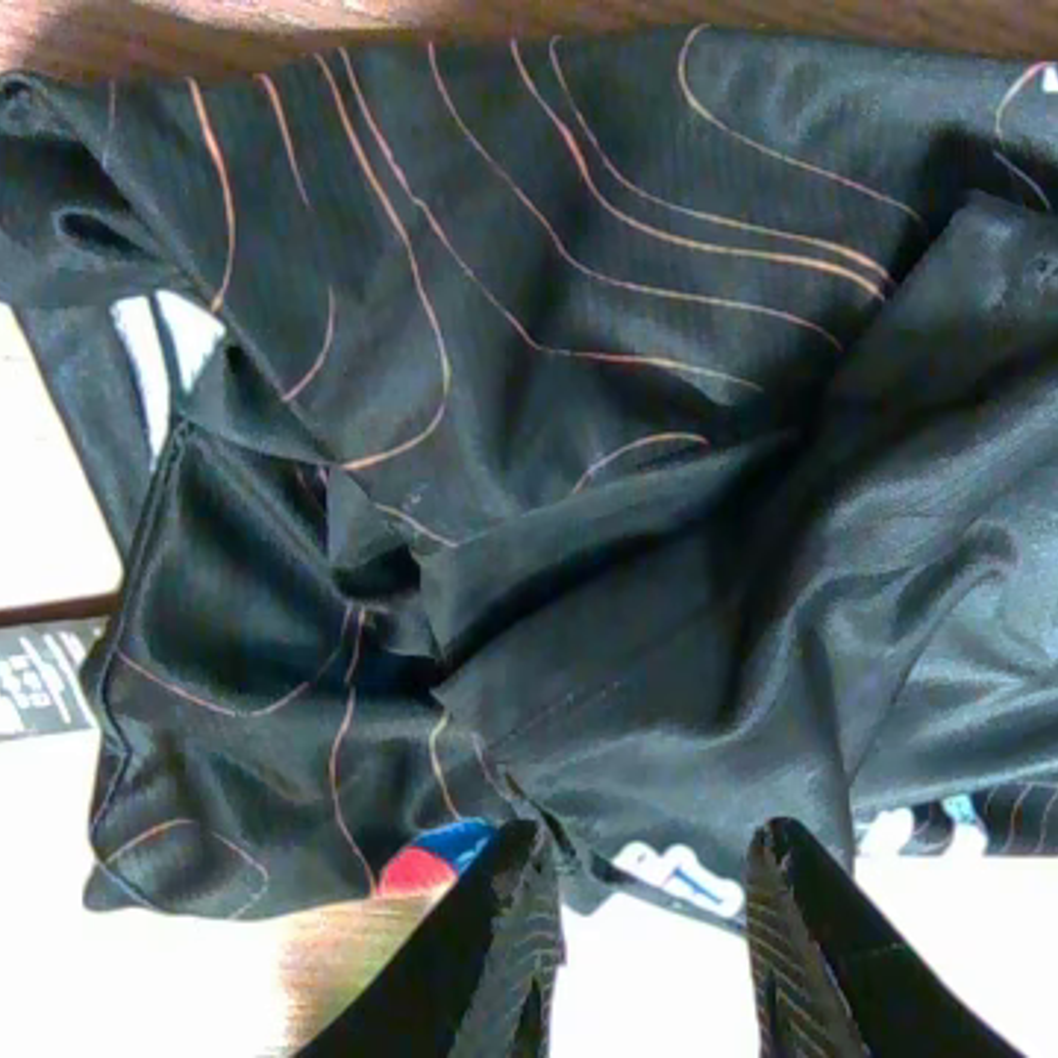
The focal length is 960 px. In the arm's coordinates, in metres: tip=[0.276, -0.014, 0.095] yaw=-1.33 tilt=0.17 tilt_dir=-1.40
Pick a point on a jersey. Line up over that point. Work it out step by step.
Jersey: pixel (886, 442)
Going straight down, the gripper lands at: (568, 510)
Offset right in the picture ≈ 0.055 m
Offset up in the picture ≈ 0.012 m
Picture right, in the arm's axes = (cos(yaw), sin(yaw)) = (cos(-1.33), sin(-1.33)) = (0.238, -0.971)
Picture up, in the arm's axes = (-sin(yaw), cos(yaw)) = (0.971, 0.238)
Move = offset right × picture right + offset up × picture up = 0.055 × (0.238, -0.971) + 0.012 × (0.971, 0.238) = (0.025, -0.051) m
Target = tip + move = (0.276, -0.014) + (0.025, -0.051) = (0.301, -0.065) m
Length of the move = √(0.025² + (-0.051)²) = 0.057 m
Already lined up (within 0.02 m)? 0.057 ≥ 0.02, so no
